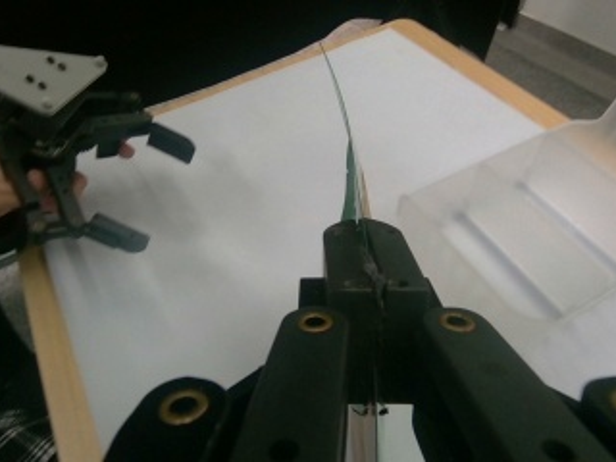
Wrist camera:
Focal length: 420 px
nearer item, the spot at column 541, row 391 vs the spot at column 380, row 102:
the spot at column 541, row 391
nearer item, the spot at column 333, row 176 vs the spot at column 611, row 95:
the spot at column 333, row 176
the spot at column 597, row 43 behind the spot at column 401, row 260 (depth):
149.1 cm
